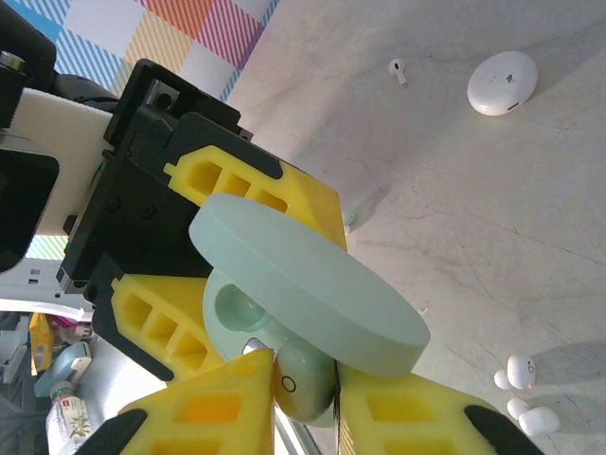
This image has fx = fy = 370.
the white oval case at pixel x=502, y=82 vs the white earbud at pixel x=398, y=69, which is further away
the white earbud

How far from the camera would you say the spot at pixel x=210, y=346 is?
~11.8 centimeters

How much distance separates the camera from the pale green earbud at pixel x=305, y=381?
~8.2 centimeters

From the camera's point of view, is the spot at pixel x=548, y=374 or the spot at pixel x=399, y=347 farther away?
the spot at pixel x=548, y=374

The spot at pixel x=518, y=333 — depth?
~25.1 centimeters

